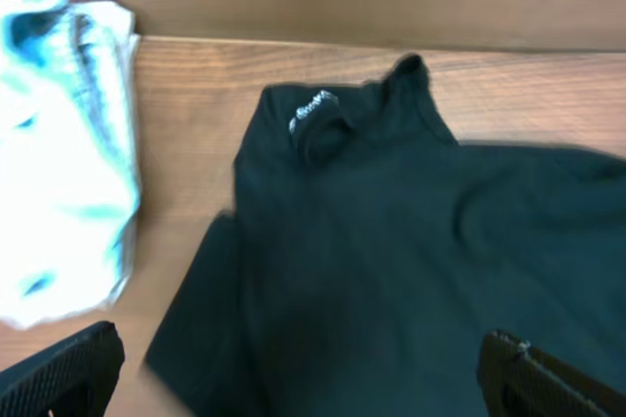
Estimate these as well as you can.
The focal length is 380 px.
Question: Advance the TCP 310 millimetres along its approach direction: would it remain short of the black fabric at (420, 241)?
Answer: No

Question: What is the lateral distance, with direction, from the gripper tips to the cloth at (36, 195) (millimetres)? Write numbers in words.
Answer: One hundred sixty-five millimetres left

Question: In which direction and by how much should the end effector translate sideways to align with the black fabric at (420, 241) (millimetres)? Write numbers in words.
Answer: One hundred millimetres right

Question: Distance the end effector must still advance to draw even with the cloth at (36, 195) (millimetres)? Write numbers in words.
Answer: One hundred forty-one millimetres

